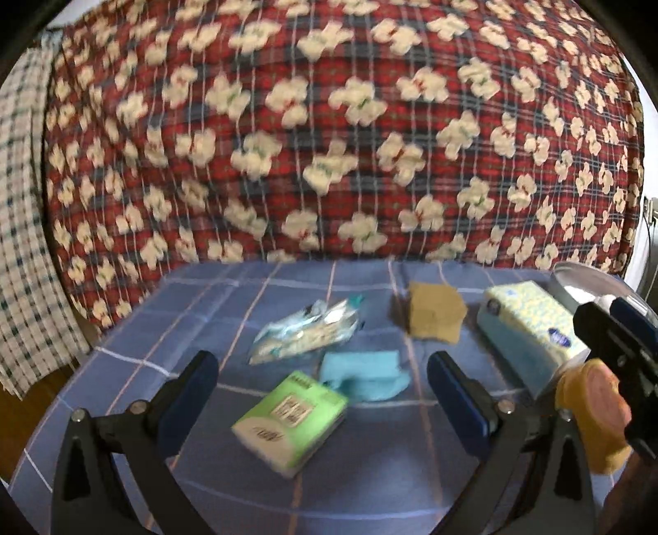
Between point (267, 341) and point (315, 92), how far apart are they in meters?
0.320

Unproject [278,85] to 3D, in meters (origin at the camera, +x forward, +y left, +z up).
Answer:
(0.271, 0.061, 0.275)

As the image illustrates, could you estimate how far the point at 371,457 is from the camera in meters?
0.138

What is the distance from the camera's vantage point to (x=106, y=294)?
47.8cm

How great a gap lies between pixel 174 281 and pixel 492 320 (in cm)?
45.9

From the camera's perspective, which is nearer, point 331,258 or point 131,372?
point 131,372

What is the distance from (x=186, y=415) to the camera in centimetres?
7.3

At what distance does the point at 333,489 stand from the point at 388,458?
0.142 ft

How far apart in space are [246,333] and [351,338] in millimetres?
113

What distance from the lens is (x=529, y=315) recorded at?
182 millimetres

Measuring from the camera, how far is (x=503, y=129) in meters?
0.270

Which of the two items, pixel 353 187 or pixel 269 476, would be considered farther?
pixel 353 187

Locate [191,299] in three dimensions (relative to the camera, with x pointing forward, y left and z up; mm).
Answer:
(322, 184, -26)

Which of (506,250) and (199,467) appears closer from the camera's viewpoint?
(199,467)

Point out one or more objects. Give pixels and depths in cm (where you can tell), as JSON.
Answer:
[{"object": "checked cloth", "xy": [21, 247]}, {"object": "blue checked tablecloth", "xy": [370, 473], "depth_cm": 12.7}, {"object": "brown sponge", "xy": [432, 315], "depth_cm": 22.7}, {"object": "clear plastic packet", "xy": [306, 336]}, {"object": "green tissue pack", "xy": [290, 420], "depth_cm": 14.3}, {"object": "light blue cloth", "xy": [364, 373], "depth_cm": 18.9}]

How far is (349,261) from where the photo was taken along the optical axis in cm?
41.2

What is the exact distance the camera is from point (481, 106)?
0.839ft

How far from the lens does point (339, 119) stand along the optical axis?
0.959 feet
